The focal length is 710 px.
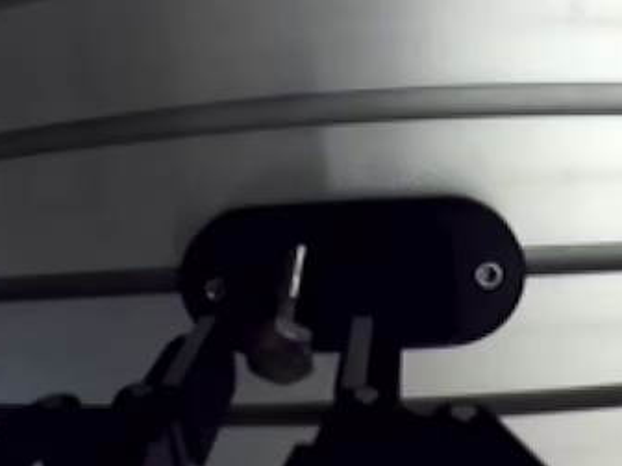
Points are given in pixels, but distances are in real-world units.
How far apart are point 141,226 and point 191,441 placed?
0.319 feet

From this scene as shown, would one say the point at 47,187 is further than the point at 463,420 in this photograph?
Yes

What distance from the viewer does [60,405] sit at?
0.435ft

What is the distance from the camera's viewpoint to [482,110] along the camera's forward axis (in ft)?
0.67

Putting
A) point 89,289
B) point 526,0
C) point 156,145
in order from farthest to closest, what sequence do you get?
point 89,289, point 156,145, point 526,0

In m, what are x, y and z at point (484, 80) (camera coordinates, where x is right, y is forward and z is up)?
(0.049, 0.198, 0.045)

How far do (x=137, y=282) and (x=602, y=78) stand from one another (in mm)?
162

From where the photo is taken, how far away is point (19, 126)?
8.65 inches

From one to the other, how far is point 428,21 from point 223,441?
0.510ft

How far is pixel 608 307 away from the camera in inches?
8.35

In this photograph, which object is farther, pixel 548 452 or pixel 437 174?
pixel 548 452

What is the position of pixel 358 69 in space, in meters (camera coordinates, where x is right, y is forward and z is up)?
(0.013, 0.202, 0.047)

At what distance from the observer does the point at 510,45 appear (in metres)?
0.19

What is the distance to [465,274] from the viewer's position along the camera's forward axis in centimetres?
20.2

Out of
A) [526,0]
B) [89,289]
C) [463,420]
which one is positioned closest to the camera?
[463,420]

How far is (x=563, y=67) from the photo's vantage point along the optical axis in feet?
0.64

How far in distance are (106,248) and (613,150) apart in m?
0.16

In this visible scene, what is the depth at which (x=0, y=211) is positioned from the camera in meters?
0.23

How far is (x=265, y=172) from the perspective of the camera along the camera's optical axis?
214mm

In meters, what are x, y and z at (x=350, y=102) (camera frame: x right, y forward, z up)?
(0.011, 0.210, 0.039)

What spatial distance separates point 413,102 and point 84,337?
0.14 m

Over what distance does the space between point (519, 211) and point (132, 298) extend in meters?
0.13

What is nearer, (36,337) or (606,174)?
(606,174)
